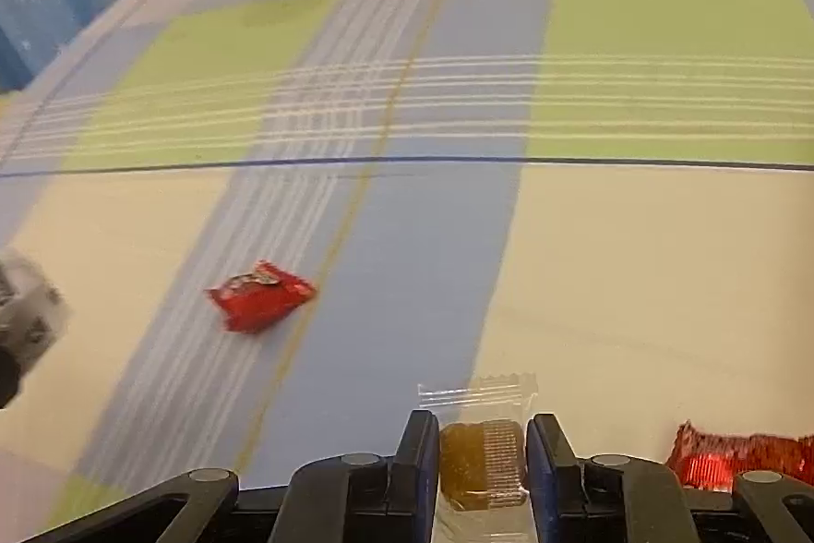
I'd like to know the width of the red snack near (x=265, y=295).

Around 2.2 centimeters.

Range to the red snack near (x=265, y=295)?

Around 25.6 centimeters.

